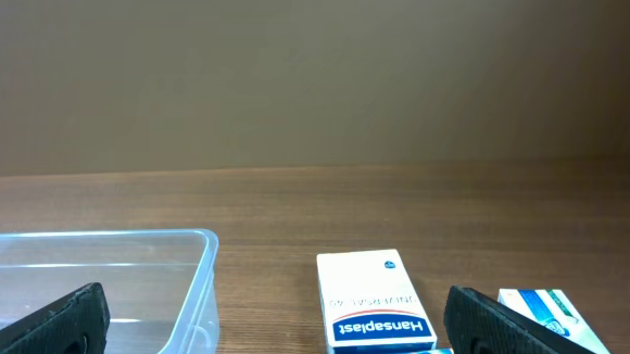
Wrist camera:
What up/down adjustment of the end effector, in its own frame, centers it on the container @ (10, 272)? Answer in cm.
Down 14.4 cm
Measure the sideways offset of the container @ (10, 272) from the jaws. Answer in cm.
Left 25.2 cm
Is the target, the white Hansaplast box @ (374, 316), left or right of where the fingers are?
Right
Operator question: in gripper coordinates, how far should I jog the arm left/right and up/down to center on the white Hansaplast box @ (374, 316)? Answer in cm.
Right 6.9 cm and down 14.9 cm
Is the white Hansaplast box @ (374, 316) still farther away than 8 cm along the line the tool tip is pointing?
Yes
